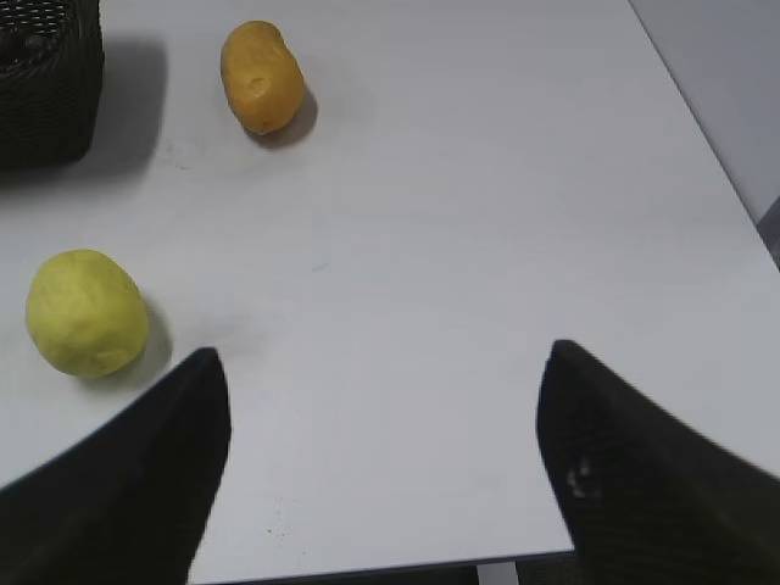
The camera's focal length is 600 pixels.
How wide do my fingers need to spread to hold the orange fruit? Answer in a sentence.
The orange fruit has a width of 5.4 cm.
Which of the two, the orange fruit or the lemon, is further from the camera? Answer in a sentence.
In this photo, of the orange fruit and the lemon, the more distant one is the orange fruit.
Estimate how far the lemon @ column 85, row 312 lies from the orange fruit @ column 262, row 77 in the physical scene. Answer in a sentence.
Between the orange fruit and the lemon, the distance is 19.5 cm.
